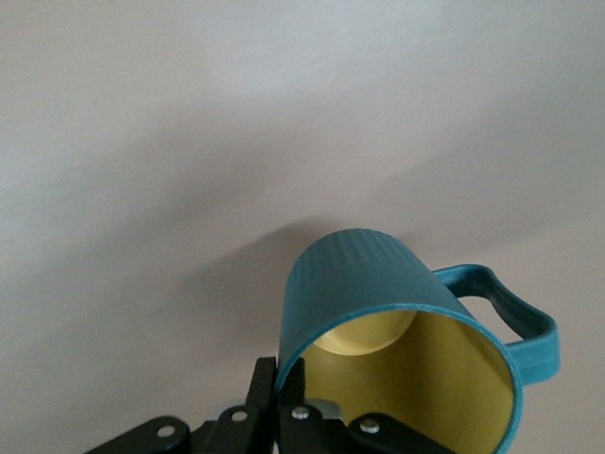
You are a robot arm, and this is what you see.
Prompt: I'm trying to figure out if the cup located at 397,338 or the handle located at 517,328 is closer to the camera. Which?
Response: the handle

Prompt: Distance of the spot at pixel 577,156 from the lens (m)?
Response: 0.279 m

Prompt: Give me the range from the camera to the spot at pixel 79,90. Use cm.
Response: 25.0 cm

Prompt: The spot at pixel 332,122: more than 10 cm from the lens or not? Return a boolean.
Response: true

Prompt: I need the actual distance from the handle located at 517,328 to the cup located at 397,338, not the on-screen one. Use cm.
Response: 6.9 cm

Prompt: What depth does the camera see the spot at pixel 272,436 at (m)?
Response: 0.132 m

